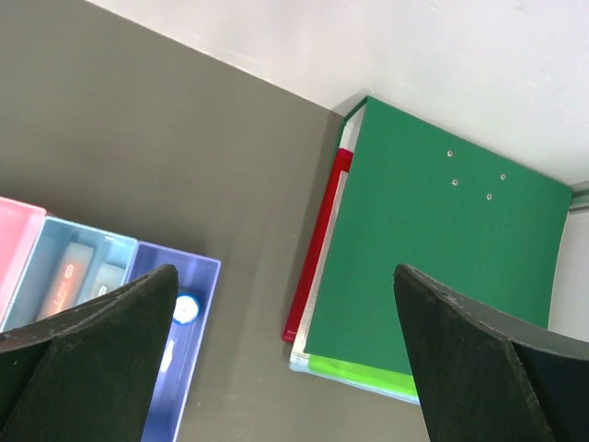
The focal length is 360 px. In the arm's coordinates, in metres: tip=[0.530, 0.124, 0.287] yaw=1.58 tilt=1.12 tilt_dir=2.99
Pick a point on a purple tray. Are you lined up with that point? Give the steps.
Purple tray: at (197, 271)
Where the gripper would land if lowered straight down: (212, 292)
Gap right in the image ≈ -0.018 m
Gap up in the image ≈ 0.021 m
Image right, in the arm's axes = (cos(yaw), sin(yaw)) = (cos(1.58), sin(1.58)) = (-0.009, 1.000)
Image up, in the arm's axes = (-sin(yaw), cos(yaw)) = (-1.000, -0.009)
Move = gap right × image right + gap up × image up = -0.018 × (-0.009, 1.000) + 0.021 × (-1.000, -0.009) = (-0.021, -0.018) m
Goal = tip + move = (0.530, 0.124) + (-0.021, -0.018) = (0.509, 0.106) m
Distance to move = √((-0.021)² + (-0.018)²) = 0.028 m
Lined up (within 0.02 m)? 0.028 ≥ 0.02, so no
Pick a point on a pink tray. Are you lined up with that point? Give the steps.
Pink tray: at (21, 220)
Where the gripper would land if lowered straight down: (212, 292)
Gap right in the image ≈ -0.185 m
Gap up in the image ≈ 0.064 m
Image right, in the arm's axes = (cos(yaw), sin(yaw)) = (cos(1.58), sin(1.58)) = (-0.009, 1.000)
Image up, in the arm's axes = (-sin(yaw), cos(yaw)) = (-1.000, -0.009)
Move = gap right × image right + gap up × image up = -0.185 × (-0.009, 1.000) + 0.064 × (-1.000, -0.009) = (-0.062, -0.186) m
Goal = tip + move = (0.530, 0.124) + (-0.062, -0.186) = (0.468, -0.062) m
Distance to move = √((-0.062)² + (-0.186)²) = 0.196 m
Lined up (within 0.02 m)? 0.196 ≥ 0.02, so no
